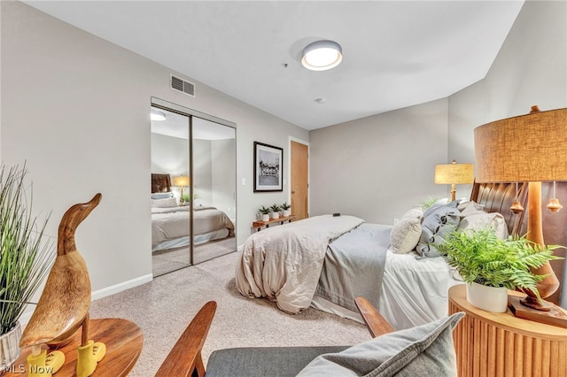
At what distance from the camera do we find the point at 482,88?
295 cm

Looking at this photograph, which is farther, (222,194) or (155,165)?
(222,194)

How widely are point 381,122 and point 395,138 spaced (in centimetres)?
43

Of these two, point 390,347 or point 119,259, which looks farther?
point 119,259

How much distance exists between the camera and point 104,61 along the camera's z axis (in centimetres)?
221

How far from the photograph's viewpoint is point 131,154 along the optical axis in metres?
2.43

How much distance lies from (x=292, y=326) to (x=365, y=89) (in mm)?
3152

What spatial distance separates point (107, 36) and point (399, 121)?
4365 millimetres

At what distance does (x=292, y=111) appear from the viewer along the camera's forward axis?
418cm

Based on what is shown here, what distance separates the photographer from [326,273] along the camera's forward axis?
193cm

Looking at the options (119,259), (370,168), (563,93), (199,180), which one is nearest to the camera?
(563,93)

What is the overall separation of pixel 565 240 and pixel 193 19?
9.30 ft

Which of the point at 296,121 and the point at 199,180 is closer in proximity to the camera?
the point at 199,180

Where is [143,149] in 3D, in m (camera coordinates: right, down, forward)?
(-1.55, -0.44, 2.53)

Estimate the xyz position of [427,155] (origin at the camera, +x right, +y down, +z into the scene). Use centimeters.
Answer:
(252, -58, 399)

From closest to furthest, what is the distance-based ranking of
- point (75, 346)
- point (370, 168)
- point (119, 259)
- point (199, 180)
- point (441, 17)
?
point (75, 346) → point (441, 17) → point (119, 259) → point (199, 180) → point (370, 168)

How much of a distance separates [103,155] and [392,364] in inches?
107

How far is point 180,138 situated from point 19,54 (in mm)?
1417

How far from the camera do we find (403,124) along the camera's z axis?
13.8 feet

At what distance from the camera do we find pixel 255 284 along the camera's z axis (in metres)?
2.13

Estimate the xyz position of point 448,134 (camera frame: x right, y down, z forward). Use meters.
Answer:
(2.72, -0.90, 3.76)

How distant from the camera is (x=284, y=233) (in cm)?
212

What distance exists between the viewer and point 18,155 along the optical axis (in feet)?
5.75
